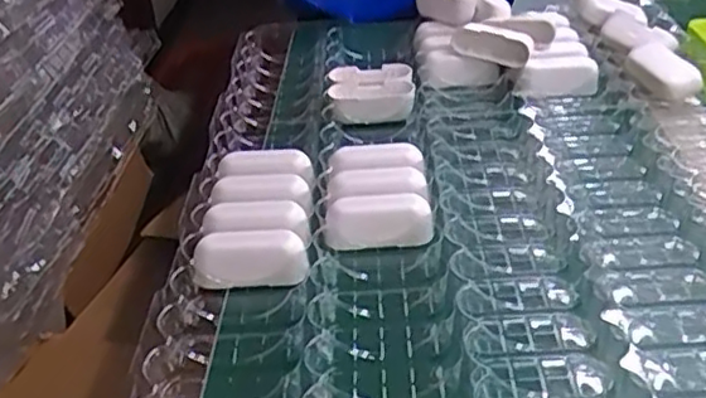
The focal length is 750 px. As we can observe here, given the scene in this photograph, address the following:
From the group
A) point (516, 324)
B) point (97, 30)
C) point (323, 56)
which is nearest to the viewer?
point (516, 324)

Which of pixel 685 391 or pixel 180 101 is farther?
pixel 180 101

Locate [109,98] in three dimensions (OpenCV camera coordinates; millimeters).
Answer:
(-381, -156, 1175)

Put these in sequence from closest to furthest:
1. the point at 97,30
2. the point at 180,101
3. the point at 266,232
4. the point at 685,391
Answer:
1. the point at 685,391
2. the point at 266,232
3. the point at 97,30
4. the point at 180,101

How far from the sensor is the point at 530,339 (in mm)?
383

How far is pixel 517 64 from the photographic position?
605mm

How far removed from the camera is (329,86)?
599 mm

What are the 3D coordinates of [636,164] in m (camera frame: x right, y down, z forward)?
(0.193, -0.024, 0.513)

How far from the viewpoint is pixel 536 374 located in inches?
14.25

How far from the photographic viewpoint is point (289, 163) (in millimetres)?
504

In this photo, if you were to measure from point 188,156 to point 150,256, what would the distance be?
2.306 ft

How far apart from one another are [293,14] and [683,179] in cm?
43.3

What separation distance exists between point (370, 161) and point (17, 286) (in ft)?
1.932

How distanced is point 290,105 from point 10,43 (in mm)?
444

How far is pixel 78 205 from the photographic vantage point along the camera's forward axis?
100.5 cm

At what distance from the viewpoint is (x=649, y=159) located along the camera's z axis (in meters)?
0.515

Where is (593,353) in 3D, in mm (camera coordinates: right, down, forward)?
(120, 77, 375)

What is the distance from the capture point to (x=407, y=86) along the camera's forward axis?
578mm

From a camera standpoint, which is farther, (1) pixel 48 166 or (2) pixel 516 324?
(1) pixel 48 166

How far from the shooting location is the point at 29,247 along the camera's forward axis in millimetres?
930

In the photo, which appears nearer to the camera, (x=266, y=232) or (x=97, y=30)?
(x=266, y=232)

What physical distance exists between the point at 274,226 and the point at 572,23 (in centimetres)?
37.9

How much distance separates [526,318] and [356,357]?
9.2cm
